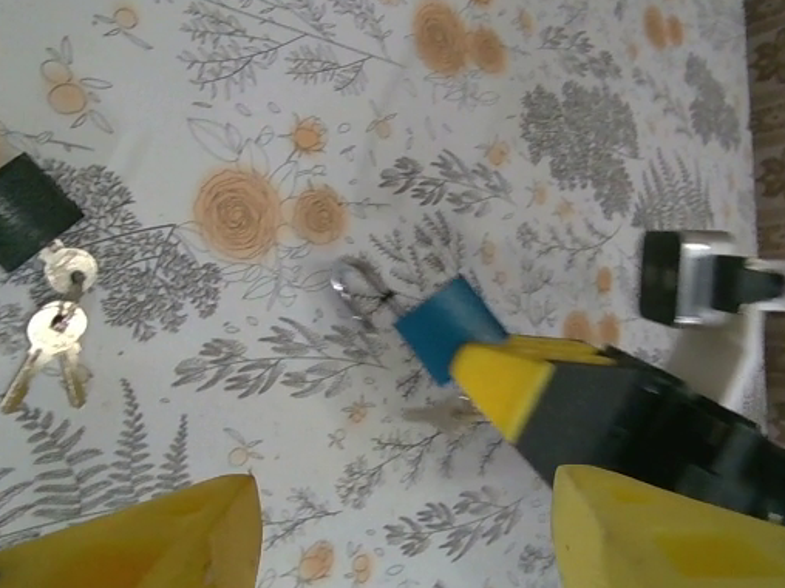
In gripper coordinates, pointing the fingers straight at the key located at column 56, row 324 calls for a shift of 12 cm to the left and 4 cm down.
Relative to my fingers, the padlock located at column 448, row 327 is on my right.
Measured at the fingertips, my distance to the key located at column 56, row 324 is 17 cm.
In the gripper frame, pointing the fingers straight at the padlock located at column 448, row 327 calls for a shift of 2 cm to the right and 6 cm down.
